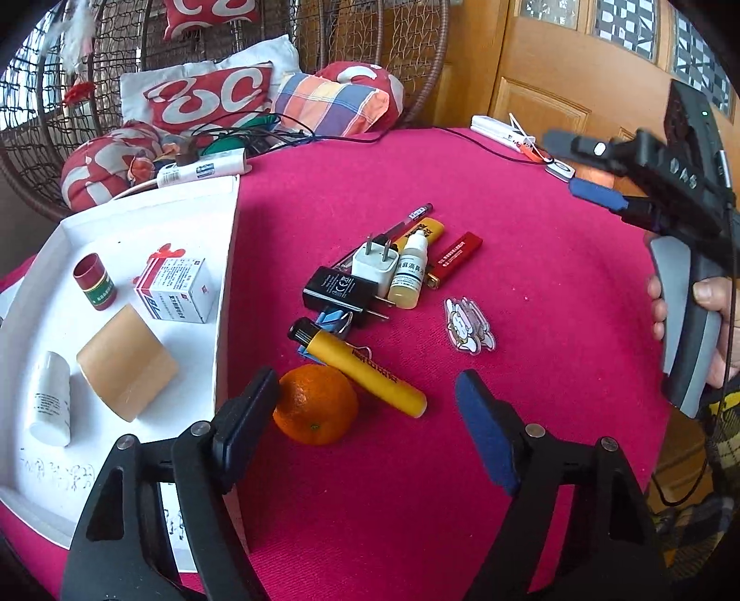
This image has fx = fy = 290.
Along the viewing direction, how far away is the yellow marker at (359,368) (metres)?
The depth is 0.137 metres.
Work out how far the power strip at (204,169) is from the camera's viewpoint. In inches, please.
The depth is 11.3 inches.
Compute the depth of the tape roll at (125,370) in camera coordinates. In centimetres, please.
That's 10.1 centimetres.
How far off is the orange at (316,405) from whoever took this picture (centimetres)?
Approximately 11.2 centimetres.
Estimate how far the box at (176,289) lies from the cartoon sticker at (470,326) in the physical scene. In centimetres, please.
I'd say 18.1 centimetres.
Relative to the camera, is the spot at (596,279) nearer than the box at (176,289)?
No
